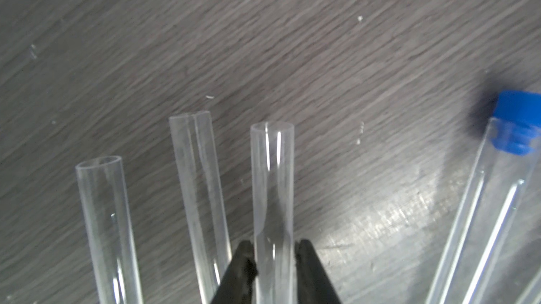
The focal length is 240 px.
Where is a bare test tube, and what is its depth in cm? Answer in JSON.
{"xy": [277, 222], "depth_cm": 9.9}
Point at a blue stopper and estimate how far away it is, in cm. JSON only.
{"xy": [527, 111], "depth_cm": 8.3}
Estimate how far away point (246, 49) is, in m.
0.10
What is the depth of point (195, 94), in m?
0.10
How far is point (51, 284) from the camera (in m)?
0.11
